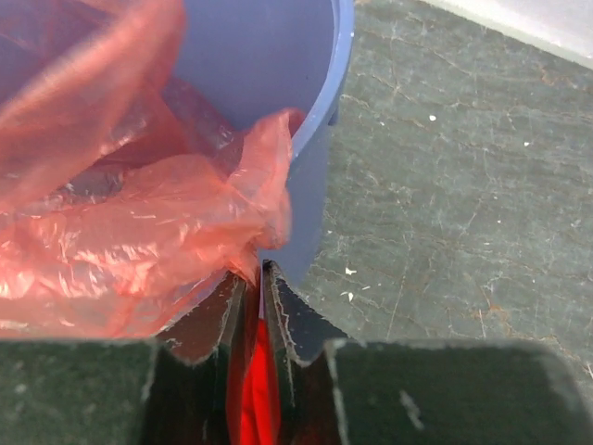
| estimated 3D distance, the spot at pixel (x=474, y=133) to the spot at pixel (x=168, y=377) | 47.4 cm |
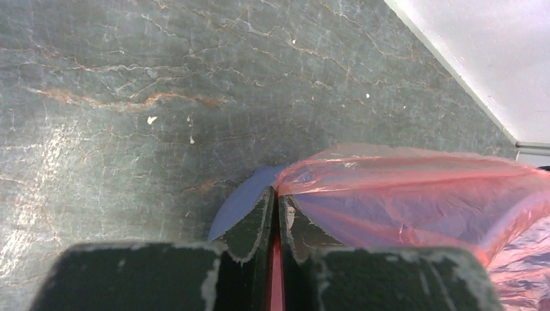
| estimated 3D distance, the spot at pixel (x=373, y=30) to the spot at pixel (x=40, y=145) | 45.0 cm |
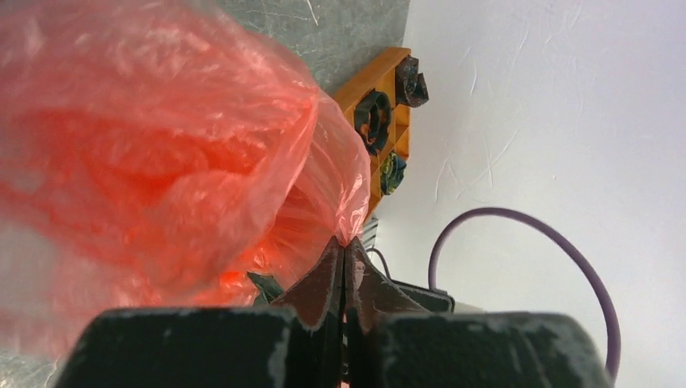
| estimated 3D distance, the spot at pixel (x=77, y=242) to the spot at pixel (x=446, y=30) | 77.3 cm |
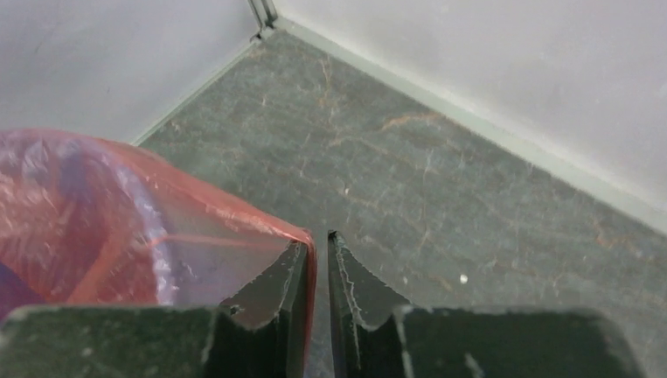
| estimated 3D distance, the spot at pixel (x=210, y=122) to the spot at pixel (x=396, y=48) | 27.8 cm |
